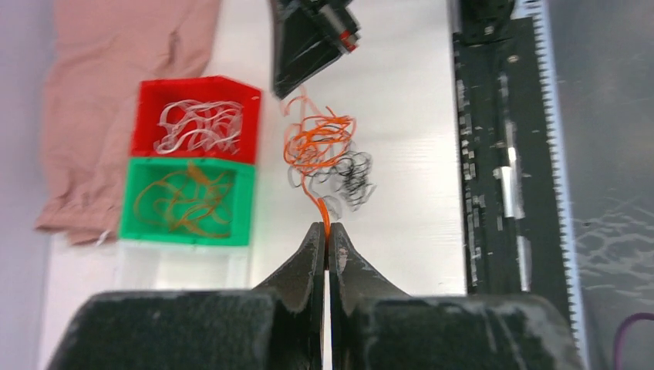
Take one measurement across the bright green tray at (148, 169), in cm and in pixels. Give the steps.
Actual span ≈ 18.3 cm
Edges: (125, 194), (251, 205)
Span in pixels = sqrt((251 - 125)^2 + (205 - 194)^2) = 126 px
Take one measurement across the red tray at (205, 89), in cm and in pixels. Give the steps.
Actual span ≈ 18.2 cm
Edges: (136, 113), (258, 121)
Span in pixels = sqrt((258 - 136)^2 + (121 - 113)^2) = 122 px
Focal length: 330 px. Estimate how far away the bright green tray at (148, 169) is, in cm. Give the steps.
Distance = focal length * actual span / span in pixels = 330 * 18.3 / 126 = 47.9 cm
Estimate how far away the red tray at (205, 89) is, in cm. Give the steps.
Distance = focal length * actual span / span in pixels = 330 * 18.2 / 122 = 49.2 cm
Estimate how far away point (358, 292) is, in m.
0.074
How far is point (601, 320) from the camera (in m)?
0.412
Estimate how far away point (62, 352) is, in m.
0.031
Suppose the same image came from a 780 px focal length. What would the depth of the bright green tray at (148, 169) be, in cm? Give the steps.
Distance = focal length * actual span / span in pixels = 780 * 18.3 / 126 = 113.3 cm
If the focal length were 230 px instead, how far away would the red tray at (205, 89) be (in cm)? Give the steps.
Distance = focal length * actual span / span in pixels = 230 * 18.2 / 122 = 34.3 cm
